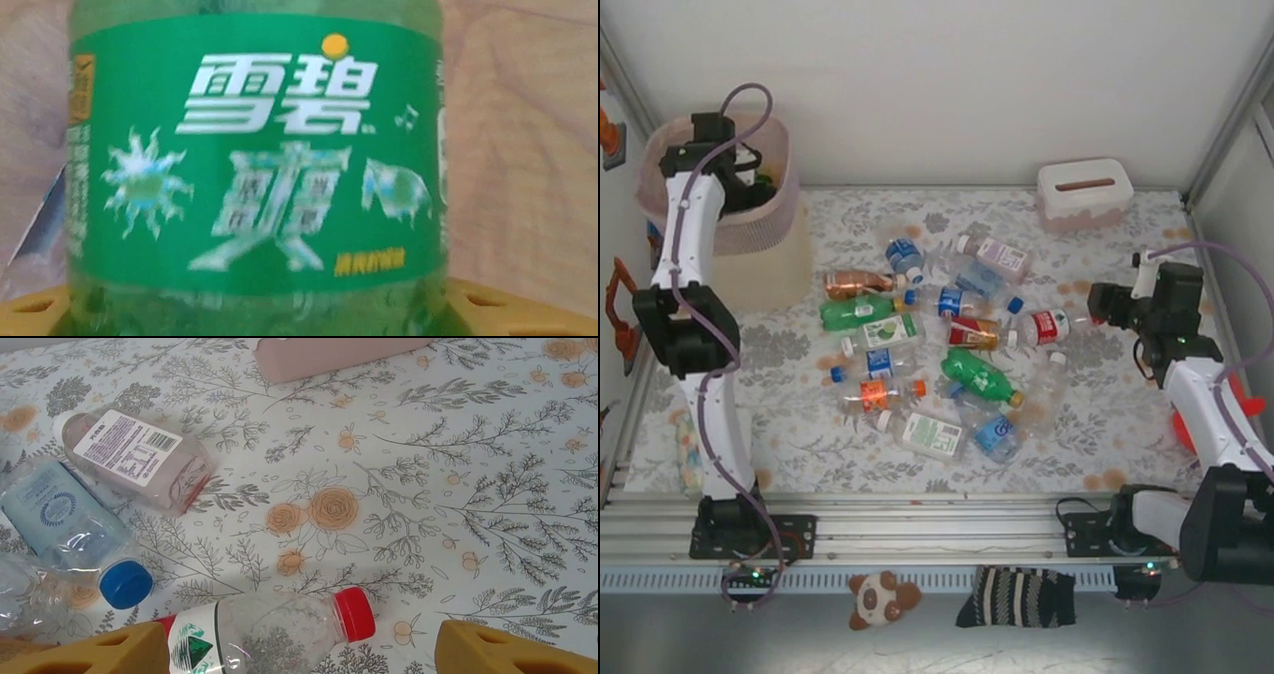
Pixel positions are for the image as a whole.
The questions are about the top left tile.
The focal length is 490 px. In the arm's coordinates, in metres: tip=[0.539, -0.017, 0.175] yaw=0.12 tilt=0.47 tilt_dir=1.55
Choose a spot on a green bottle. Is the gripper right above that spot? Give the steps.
Green bottle: at (254, 158)
Where the gripper would land: (258, 303)
Gap right in the picture ≈ -0.002 m
Gap up in the picture ≈ 0.030 m
Picture right, in the arm's axes = (cos(yaw), sin(yaw)) = (cos(0.12), sin(0.12)) = (0.993, 0.120)
Picture up, in the arm's axes = (-sin(yaw), cos(yaw)) = (-0.120, 0.993)
Move = gap right × picture right + gap up × picture up = -0.002 × (0.993, 0.120) + 0.030 × (-0.120, 0.993) = (-0.006, 0.030) m
Target = tip + move = (0.539, -0.017) + (-0.006, 0.030) = (0.533, 0.013) m
Distance to move = √((-0.006)² + 0.030²) = 0.031 m
Lined up (within 0.02 m)? 0.031 ≥ 0.02, so no
